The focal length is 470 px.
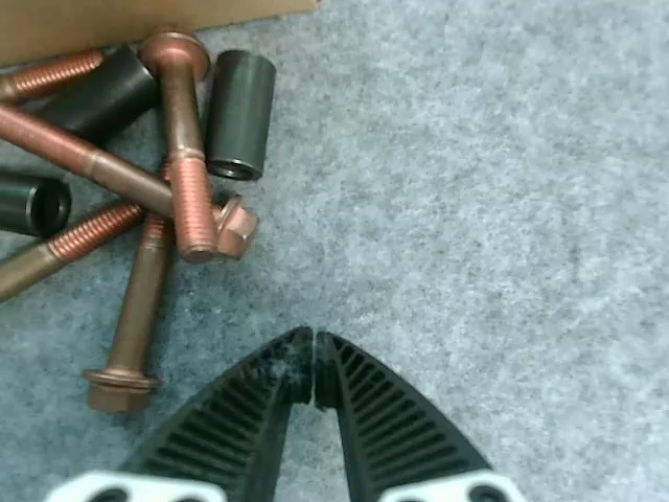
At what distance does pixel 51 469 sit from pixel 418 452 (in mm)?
112

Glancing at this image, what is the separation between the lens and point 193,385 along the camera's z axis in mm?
137

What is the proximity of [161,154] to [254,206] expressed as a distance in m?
0.034

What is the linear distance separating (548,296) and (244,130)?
0.100 metres

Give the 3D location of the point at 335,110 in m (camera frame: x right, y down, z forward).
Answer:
(-0.004, -0.044, 0.148)

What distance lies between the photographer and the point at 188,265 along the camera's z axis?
0.143m

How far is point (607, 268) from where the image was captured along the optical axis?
139 mm

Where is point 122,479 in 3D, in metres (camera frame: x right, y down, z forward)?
(-0.034, 0.035, 0.072)

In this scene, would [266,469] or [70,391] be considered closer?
[266,469]

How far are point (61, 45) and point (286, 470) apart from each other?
0.146 meters

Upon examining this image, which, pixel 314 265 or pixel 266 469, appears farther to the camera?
pixel 314 265

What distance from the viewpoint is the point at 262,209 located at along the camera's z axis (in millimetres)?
144

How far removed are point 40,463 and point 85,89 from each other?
0.359 ft

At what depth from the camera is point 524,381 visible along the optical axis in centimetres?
13.5

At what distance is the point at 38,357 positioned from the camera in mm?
139

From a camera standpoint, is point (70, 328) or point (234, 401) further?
point (70, 328)

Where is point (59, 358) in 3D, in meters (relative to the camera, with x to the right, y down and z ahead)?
(-0.084, 0.031, 0.139)

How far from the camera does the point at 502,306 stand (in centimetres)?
13.8

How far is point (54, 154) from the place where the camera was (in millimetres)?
128

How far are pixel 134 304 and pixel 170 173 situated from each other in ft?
0.128

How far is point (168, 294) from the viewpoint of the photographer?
141 mm
